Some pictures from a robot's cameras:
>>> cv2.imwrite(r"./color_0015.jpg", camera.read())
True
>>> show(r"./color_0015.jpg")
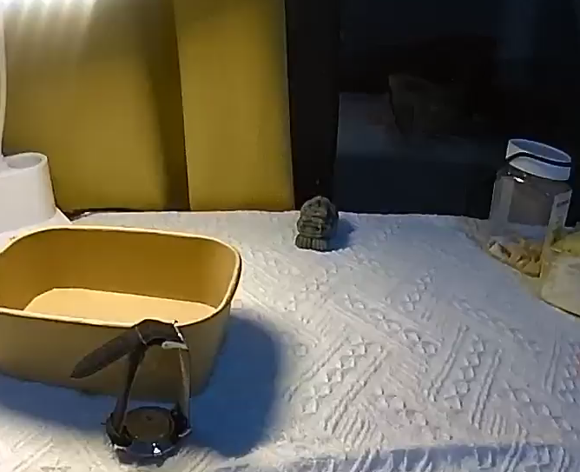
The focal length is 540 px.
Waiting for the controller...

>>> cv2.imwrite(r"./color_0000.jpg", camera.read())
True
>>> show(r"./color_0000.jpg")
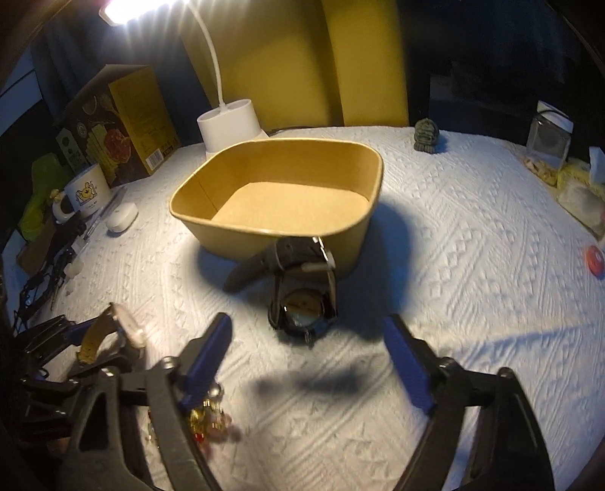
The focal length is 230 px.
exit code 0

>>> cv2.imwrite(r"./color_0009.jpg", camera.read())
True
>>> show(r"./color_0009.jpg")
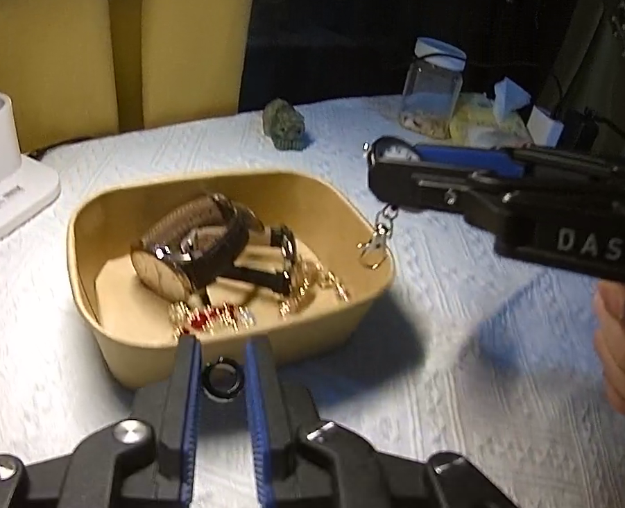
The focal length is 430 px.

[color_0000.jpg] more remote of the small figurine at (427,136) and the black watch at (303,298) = The small figurine.
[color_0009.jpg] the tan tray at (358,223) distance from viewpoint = 26cm.
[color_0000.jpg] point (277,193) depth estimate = 23cm.
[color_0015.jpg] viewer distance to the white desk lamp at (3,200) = 45cm.
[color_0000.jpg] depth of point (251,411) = 11cm.
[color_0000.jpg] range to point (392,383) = 11cm.
